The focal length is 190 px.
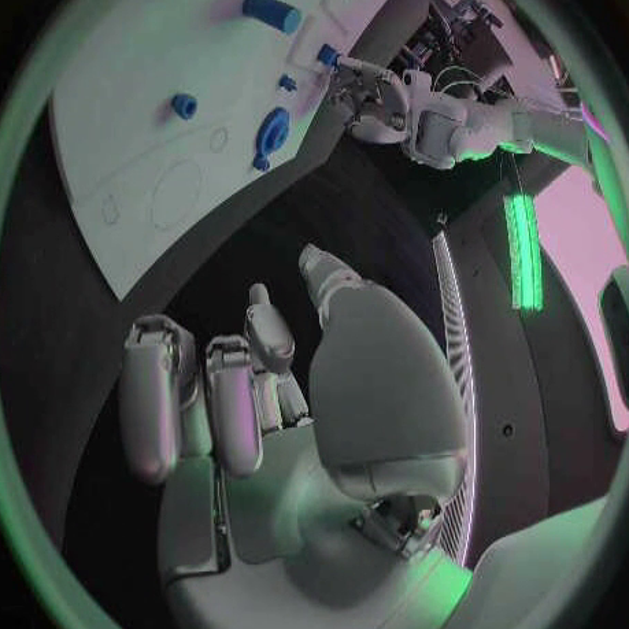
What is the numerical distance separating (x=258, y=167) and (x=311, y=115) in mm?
161

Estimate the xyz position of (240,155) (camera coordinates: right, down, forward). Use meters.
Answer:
(-0.097, -0.167, 0.197)

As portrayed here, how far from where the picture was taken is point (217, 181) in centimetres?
19.2

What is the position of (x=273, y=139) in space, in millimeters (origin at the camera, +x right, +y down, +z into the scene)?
(-57, -196, 210)

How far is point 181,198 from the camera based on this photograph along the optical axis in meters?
0.15

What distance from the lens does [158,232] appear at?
0.14 metres

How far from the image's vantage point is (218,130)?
0.441 feet

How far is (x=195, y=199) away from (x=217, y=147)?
56mm

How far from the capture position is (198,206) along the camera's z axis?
7.37 inches

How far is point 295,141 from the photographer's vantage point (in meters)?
0.32

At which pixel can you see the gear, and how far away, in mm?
(274, 130), 201 mm

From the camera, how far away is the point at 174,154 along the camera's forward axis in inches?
4.21

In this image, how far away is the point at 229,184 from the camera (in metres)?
0.22

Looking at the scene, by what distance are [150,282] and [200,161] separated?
0.14 metres
